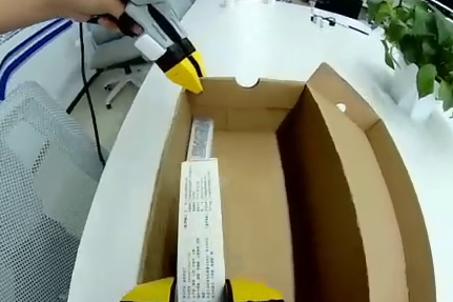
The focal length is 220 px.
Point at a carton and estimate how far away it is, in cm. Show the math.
Pixel: (201, 245)
Edges: (178, 246), (223, 246)
Span in the image = 223 − 178 = 45 px
Real span ≈ 2.5 cm
Depth = focal length × real span / span in the image = 220 × 2.5 / 45 = 12.2 cm
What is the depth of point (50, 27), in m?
1.12
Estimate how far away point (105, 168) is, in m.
0.29
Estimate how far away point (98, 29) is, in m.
1.32
